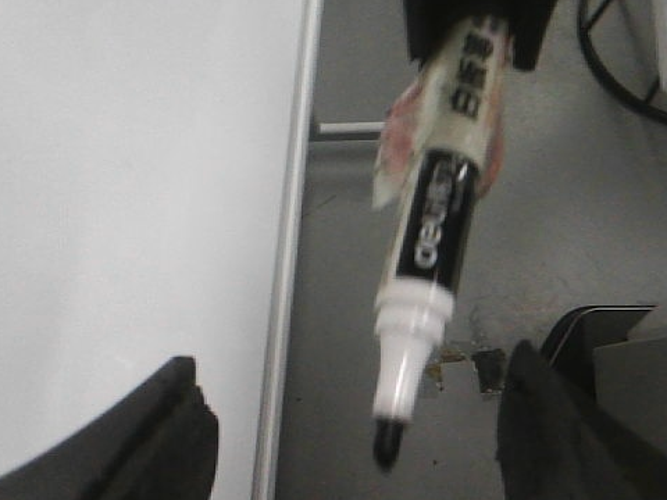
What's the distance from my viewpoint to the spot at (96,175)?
37.0 centimetres

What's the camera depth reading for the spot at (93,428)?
9.1 centimetres

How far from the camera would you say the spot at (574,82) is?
123.8 centimetres

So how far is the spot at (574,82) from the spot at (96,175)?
107.1 centimetres

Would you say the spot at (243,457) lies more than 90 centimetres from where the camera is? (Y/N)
N

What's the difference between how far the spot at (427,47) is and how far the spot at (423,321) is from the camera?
3.7 centimetres

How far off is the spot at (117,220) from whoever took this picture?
37.5 centimetres

